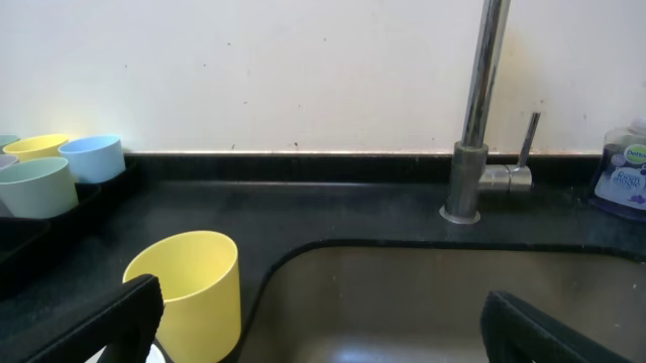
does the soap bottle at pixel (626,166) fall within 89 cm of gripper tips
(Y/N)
Y
